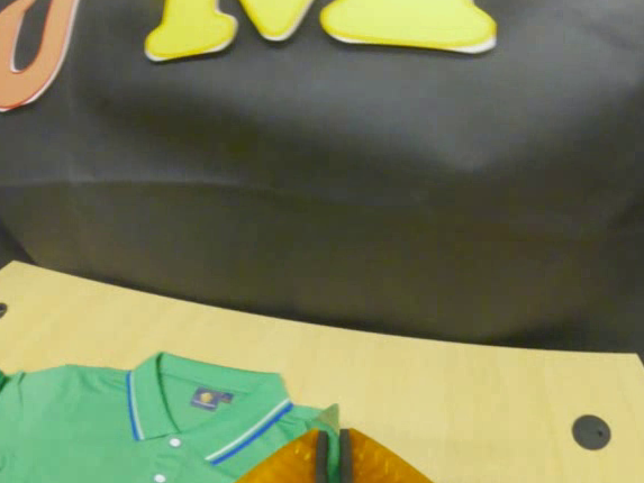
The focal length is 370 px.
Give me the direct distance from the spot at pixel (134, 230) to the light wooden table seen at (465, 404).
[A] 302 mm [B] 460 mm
[B] 460 mm

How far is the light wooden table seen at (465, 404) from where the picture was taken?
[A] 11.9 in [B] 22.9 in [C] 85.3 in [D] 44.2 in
[A] 11.9 in

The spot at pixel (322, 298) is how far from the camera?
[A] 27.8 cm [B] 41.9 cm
[B] 41.9 cm

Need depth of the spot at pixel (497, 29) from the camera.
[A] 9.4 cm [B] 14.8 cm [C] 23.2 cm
[C] 23.2 cm

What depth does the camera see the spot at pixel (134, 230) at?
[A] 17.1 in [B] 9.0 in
[A] 17.1 in

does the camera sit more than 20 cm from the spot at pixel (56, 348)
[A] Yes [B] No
[A] Yes

